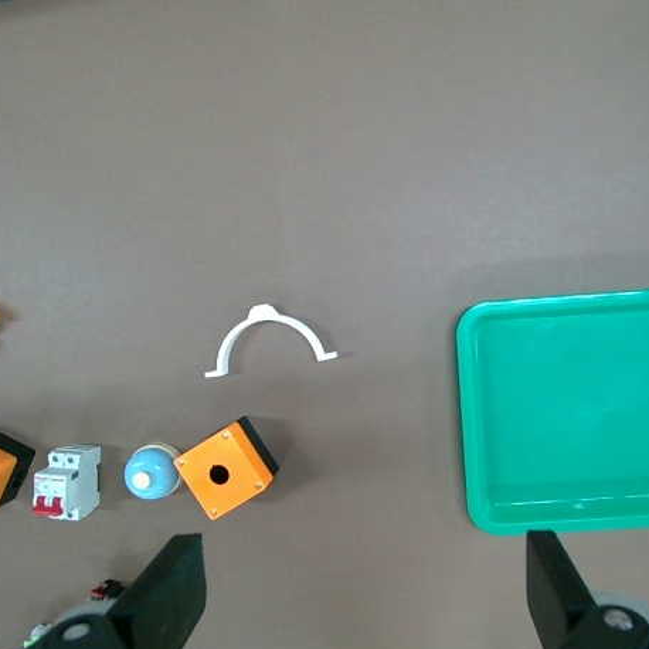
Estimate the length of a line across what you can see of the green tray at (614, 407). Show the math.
Actual size: about 26.1 cm
Opposite edges: (609, 294), (623, 528)
Size in pixels = sqrt((623 - 609)^2 + (528 - 294)^2) = 234 px
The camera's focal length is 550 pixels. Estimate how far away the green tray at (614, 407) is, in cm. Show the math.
Depth = focal length * actual size / size in pixels = 550 * 26.1 / 234 = 61.3 cm
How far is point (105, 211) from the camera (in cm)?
62.6
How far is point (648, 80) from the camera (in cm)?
59.0
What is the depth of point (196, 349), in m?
0.637
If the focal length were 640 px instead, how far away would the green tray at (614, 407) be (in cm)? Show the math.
Depth = focal length * actual size / size in pixels = 640 * 26.1 / 234 = 71.4 cm
